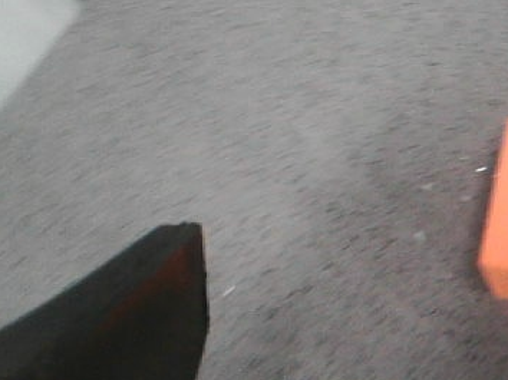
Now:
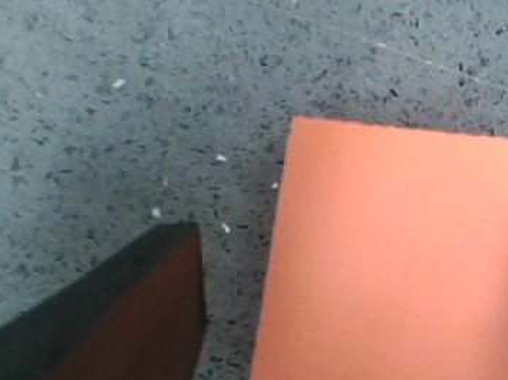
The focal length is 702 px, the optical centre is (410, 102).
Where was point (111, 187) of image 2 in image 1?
[402, 172]
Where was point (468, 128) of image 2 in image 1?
out of view
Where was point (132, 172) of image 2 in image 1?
[414, 165]
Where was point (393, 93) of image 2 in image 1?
out of view
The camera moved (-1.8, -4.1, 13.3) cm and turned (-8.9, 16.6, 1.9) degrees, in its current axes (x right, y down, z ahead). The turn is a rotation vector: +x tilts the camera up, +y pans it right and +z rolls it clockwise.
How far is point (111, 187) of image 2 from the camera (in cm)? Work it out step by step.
Match in image 1: (402, 172)
Lens distortion: small
Without the rotation = (402, 172) rotated by (8.9, -16.6, -1.9) degrees = (193, 66)
Parallax in y = 66 - 187 = -121 px
Pixels from centre = 66 - 102 = -36 px
Depth = (focal length * move down - pixels from centre * move ahead) / parallax = (702 * (-4.1) - (-36) * 13.3) / (-121) = (-2878.2 - (-478.8)) / (-121) = -2399.4 / (-121) = 19.8 cm
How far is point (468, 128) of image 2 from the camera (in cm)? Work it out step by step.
Match in image 1: out of view, so can't triangulate
Depth by eye ~ 21.4 cm
